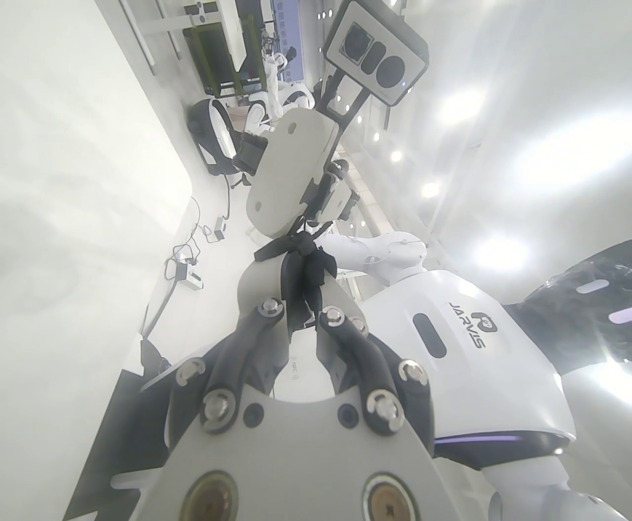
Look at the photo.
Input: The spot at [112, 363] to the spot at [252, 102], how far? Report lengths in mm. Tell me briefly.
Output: Between the spot at [112, 363] and the spot at [252, 102], the distance is 2614mm.
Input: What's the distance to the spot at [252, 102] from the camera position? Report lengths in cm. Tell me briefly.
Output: The spot at [252, 102] lies at roughly 224.8cm from the camera.
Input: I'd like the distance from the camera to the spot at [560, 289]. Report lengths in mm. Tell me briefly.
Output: The distance from the camera to the spot at [560, 289] is 382mm.
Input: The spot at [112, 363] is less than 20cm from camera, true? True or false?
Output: false
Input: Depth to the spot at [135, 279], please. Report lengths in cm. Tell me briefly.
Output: The estimated depth of the spot at [135, 279] from the camera is 39.5cm.
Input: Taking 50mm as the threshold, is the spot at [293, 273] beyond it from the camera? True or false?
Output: true
